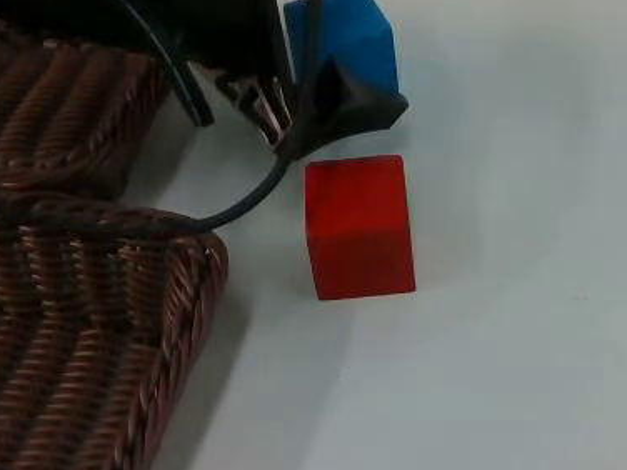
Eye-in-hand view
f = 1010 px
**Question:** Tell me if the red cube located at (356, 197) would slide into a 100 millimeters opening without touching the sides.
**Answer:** yes

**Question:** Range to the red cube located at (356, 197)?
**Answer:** Roughly 47.4 centimeters from the viewpoint.

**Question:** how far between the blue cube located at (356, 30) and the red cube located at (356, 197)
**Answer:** approx 12.6 centimeters

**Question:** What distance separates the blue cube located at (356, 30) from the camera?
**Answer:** 55.3 centimeters.

